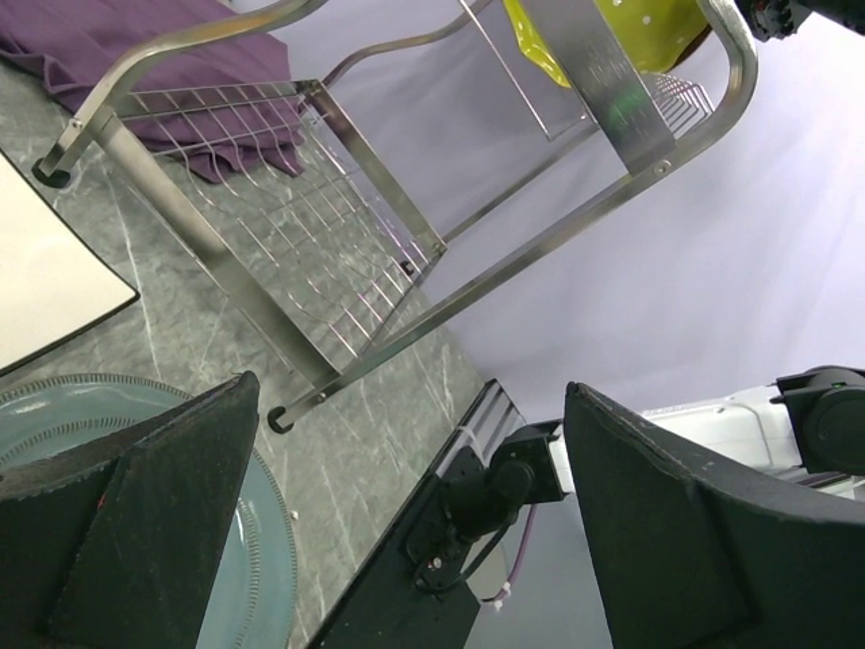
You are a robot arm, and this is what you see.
What depth would a depth sensor at the camera report for the teal plate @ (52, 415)?
A: 22.4 inches
B: 31.4 inches
C: 11.4 inches
D: 16.0 inches
C
In which lateral direction, left or right, does the teal plate sit relative to the gripper?
A: left
B: right
A
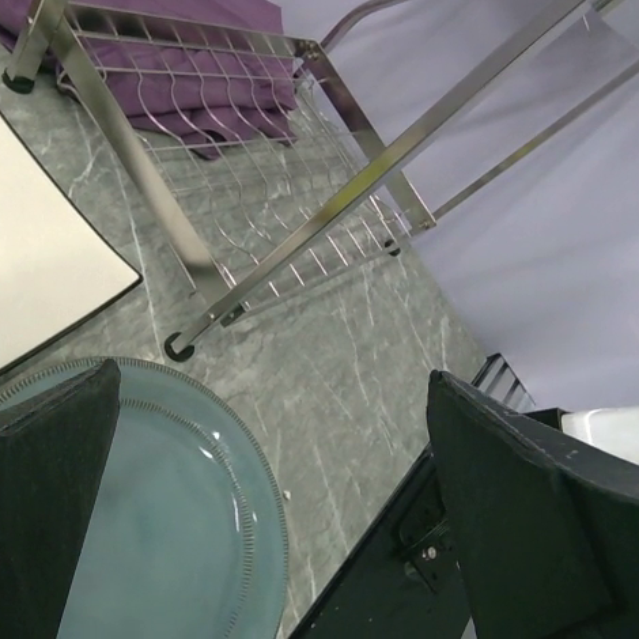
What depth would a depth sensor at the camera report for the teal plate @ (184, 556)?
A: 19.4 inches
B: 13.4 inches
C: 28.0 inches
B
In which lateral direction, left or right, does the teal plate sit relative to the gripper?
A: left
B: right
A
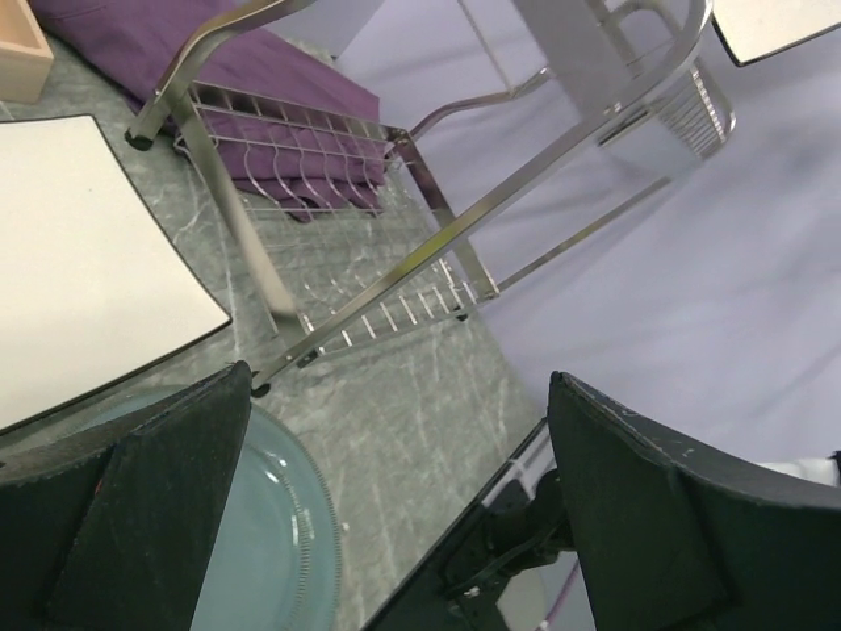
What depth would a depth sensor at the camera report for the teal plate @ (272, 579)?
A: 14.5 inches
B: 7.5 inches
A
In which lateral direction, left or right, does the teal plate sit relative to the gripper?
A: left
B: right
A
